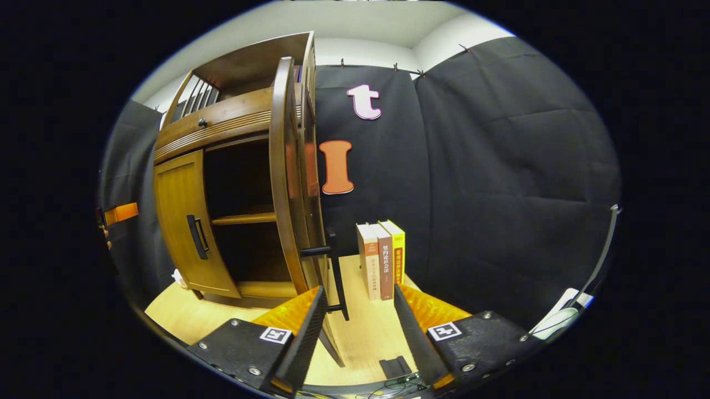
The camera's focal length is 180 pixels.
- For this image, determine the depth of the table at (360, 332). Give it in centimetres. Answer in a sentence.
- The camera is separated from the table at (360, 332) by 38 centimetres.
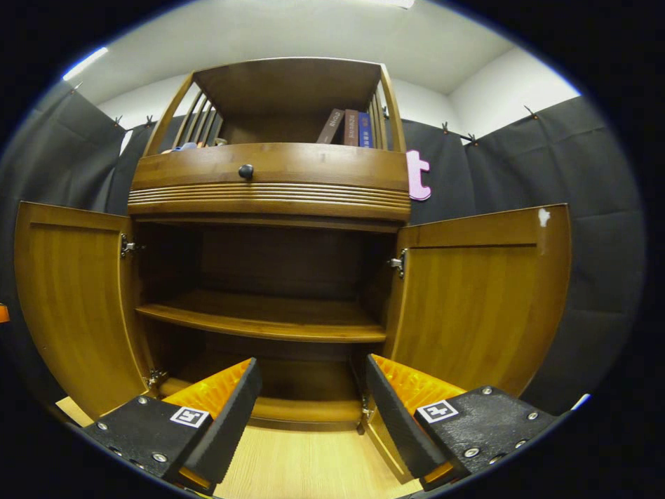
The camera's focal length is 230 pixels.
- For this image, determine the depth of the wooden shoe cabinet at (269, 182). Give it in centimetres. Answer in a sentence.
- The camera is separated from the wooden shoe cabinet at (269, 182) by 36 centimetres.
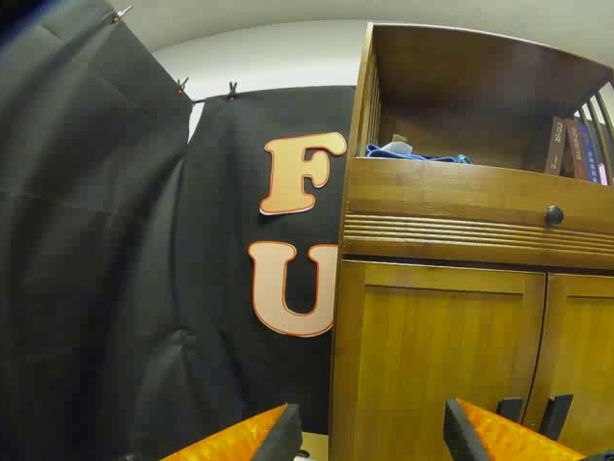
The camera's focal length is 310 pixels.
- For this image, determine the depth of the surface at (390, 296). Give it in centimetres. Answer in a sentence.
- The camera is separated from the surface at (390, 296) by 35 centimetres.
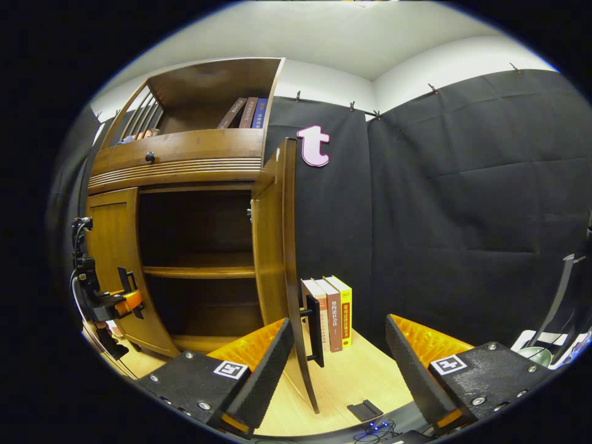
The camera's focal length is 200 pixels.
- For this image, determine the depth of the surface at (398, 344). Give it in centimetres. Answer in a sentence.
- The camera is separated from the surface at (398, 344) by 9 centimetres.
